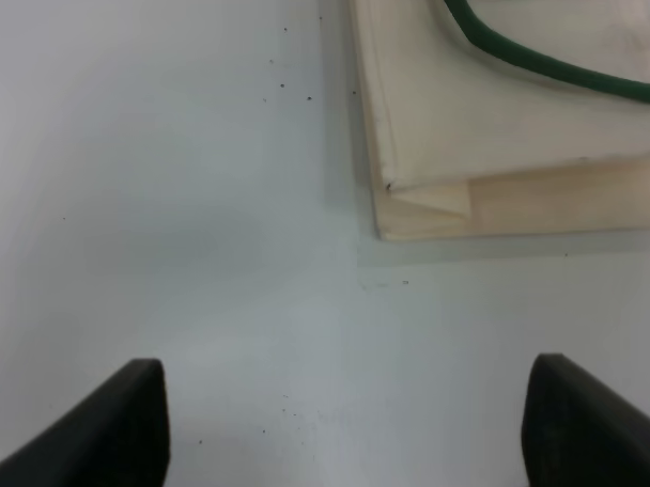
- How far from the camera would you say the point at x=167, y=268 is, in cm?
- It's about 40.2 cm away.
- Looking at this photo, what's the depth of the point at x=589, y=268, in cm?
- It's about 40.6 cm away.
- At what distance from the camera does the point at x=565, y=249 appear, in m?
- Around 0.412 m.
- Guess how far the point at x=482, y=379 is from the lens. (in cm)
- About 36.8 cm from the camera.
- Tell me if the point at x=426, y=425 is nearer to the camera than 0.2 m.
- No
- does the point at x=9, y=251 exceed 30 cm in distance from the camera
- Yes
